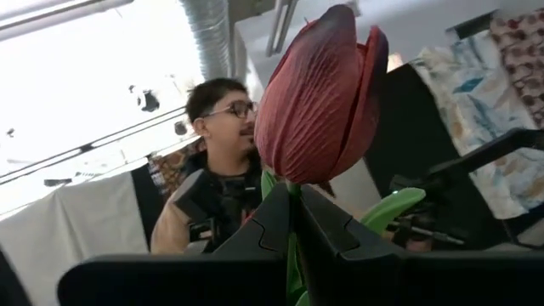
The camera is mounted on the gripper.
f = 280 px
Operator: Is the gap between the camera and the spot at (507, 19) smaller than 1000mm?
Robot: No
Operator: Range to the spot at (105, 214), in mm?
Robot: It's about 1596mm away.
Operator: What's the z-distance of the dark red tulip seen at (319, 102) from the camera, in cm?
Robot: It's roughly 9.0cm from the lens.
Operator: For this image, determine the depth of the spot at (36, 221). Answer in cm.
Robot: It's 147.6cm away.
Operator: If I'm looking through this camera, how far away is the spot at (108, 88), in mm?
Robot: Looks like 3120mm.
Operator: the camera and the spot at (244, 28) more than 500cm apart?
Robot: No
